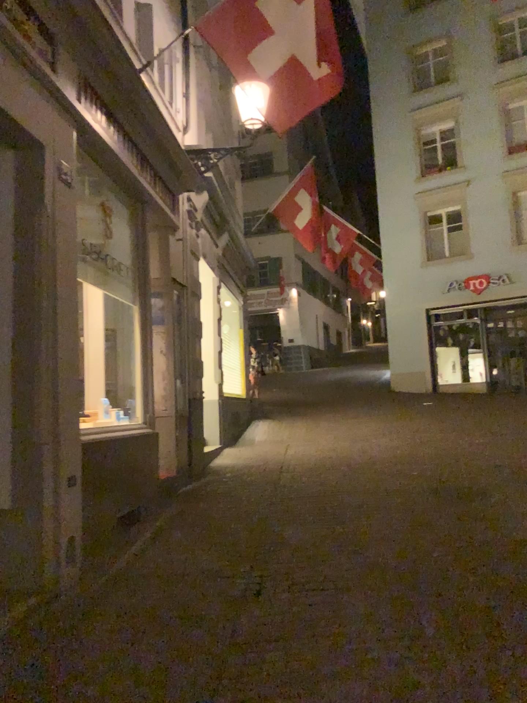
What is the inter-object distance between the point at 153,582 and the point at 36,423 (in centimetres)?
135

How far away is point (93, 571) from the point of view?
4145mm

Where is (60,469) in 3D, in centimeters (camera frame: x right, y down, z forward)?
(-136, 84, 392)

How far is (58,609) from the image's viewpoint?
11.6ft

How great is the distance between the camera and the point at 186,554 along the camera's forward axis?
4484 mm

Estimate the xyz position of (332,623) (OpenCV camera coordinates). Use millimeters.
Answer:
(394, 1577, 3297)

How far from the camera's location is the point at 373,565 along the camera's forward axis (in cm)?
408

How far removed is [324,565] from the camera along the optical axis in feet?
13.6

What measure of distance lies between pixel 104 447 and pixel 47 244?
5.54 ft

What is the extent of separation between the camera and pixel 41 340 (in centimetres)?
397

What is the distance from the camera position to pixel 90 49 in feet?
14.7

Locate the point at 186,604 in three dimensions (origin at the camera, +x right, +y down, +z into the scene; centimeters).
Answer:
(-47, 163, 365)

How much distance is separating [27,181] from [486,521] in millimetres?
4440

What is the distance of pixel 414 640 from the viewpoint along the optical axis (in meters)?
3.05

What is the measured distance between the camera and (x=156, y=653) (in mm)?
3070

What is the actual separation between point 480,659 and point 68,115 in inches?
171
